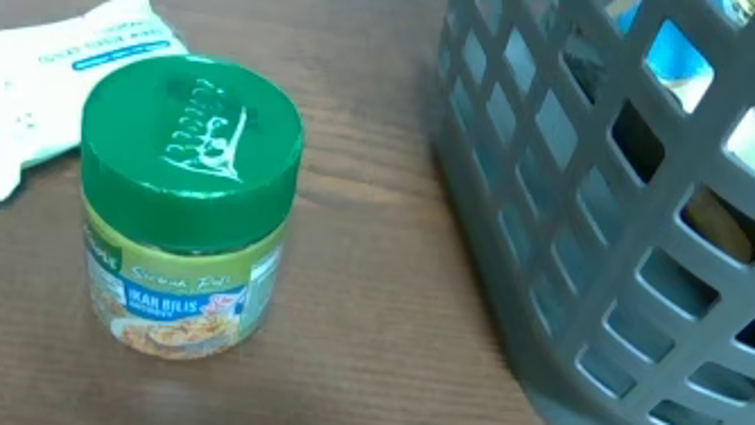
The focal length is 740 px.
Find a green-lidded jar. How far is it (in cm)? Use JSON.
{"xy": [191, 123], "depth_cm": 21.5}
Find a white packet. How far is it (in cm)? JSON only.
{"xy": [14, 77], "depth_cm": 28.8}
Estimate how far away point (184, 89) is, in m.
0.225
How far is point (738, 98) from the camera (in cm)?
14.7
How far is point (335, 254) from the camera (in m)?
0.304
